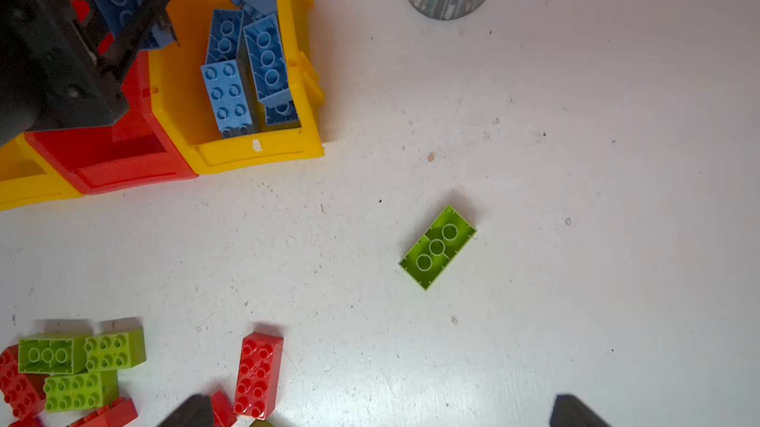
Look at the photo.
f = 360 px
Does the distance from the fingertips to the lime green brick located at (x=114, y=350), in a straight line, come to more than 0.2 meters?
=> Yes.
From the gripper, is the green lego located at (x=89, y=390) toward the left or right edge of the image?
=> Left.
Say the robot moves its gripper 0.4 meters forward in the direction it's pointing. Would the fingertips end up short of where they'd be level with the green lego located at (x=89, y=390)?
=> No.
